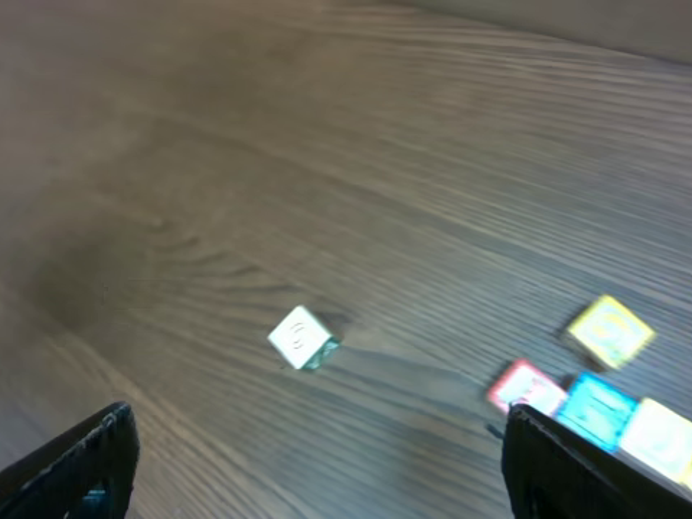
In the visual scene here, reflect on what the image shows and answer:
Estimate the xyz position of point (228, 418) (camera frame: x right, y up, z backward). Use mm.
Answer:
(-83, -112, -324)

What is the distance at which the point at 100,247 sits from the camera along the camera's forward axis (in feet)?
1.30

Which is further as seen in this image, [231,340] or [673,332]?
[231,340]

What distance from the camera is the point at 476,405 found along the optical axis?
29.1 cm

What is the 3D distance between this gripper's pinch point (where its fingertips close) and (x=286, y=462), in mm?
236

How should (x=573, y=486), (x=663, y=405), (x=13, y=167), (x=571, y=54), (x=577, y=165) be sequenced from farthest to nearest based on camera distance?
(x=13, y=167) → (x=571, y=54) → (x=577, y=165) → (x=663, y=405) → (x=573, y=486)

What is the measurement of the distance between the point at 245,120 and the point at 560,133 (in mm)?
246

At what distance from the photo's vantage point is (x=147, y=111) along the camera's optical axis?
43.0 cm

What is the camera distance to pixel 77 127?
44.6cm

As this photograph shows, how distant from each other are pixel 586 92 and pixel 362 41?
0.584 feet

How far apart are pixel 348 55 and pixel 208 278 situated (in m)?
0.22

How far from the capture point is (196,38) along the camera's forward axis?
44.3 cm

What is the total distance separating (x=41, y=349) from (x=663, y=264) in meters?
0.46

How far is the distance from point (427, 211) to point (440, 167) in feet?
0.11

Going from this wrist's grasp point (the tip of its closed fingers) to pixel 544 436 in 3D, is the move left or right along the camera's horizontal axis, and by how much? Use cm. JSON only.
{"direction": "right", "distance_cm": 3.9}

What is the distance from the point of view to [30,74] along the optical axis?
49.0cm

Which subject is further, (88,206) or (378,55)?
(88,206)

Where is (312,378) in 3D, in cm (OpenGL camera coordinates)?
(-2.3, -8.1, -31.9)

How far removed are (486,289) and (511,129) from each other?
11.9 centimetres

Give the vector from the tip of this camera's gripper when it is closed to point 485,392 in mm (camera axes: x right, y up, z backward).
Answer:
(91, -47, -197)

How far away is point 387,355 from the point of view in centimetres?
31.2

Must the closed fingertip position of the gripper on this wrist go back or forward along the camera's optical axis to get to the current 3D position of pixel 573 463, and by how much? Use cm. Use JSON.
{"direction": "back", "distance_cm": 2.3}

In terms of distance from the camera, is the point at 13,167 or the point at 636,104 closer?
the point at 636,104

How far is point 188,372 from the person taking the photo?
1.119 ft

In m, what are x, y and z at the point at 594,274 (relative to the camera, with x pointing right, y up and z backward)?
(0.154, -0.009, -0.298)

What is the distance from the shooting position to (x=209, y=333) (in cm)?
34.7

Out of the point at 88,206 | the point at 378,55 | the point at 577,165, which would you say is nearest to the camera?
the point at 577,165
